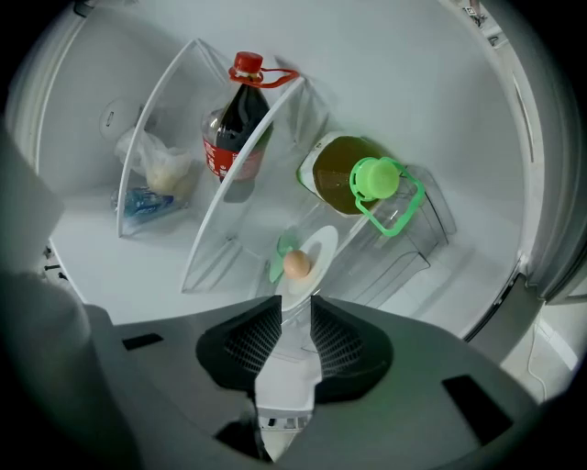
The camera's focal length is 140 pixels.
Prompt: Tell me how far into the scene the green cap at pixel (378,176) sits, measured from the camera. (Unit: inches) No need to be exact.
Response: Approx. 4 in.

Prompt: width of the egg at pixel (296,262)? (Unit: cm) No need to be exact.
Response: Approx. 4 cm.

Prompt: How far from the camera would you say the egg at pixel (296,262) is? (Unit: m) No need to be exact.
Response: Approx. 0.19 m.

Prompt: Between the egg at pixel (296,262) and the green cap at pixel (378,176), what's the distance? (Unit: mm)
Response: Approx. 146 mm.

